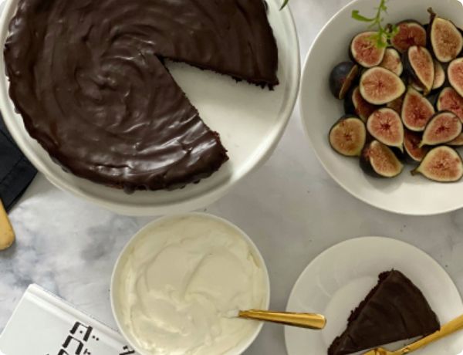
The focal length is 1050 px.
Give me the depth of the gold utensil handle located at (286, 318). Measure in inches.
38.6
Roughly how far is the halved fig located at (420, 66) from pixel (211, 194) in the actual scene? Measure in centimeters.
25.6
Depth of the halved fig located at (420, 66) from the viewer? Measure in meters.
0.993
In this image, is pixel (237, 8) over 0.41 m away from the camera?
Yep
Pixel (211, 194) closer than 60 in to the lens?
Yep
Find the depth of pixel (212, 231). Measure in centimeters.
100.2
